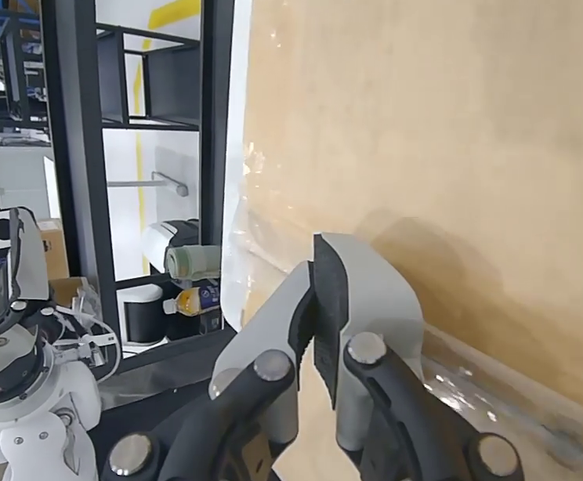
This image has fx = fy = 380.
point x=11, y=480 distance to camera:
0.343 metres.
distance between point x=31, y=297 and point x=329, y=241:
0.228 metres.
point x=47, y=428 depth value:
0.342 metres.
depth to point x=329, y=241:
0.107 metres.
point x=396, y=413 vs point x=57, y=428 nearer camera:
Point x=396, y=413.
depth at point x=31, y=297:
0.250 metres.
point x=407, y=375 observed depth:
0.077 metres.
